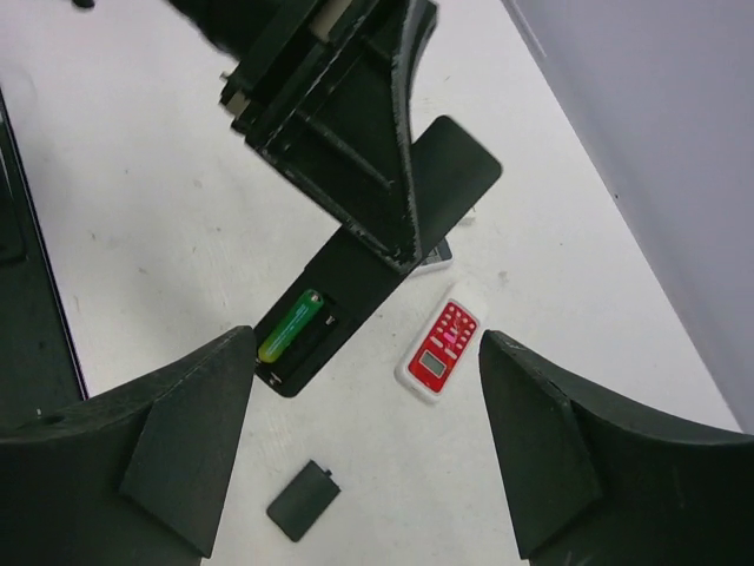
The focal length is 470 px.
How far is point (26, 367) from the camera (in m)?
0.357
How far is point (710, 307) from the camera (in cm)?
65.0
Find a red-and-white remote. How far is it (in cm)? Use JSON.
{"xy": [436, 353], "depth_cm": 47.2}
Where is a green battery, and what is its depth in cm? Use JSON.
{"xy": [310, 301], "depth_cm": 21.3}
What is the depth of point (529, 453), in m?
0.103
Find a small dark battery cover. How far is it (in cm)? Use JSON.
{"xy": [308, 495], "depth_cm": 39.3}
